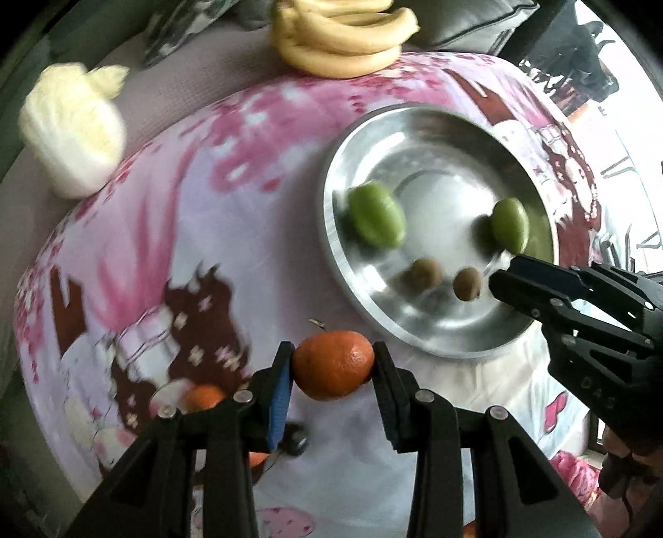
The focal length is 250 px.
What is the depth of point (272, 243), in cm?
19.1
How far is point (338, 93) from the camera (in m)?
0.213
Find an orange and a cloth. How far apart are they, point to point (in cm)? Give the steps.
Orange: at (332, 363), depth ≈ 9.9 cm
Cloth: at (176, 281), depth ≈ 18.6 cm
Offset in the image plane ≈ 13.5 cm
Depth offset = 18.6 − 9.9 = 8.7 cm
Distance = √(offset in the image plane² + depth offset²) = √(13.5² + 8.7²) = 16.1 cm
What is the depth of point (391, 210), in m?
0.173
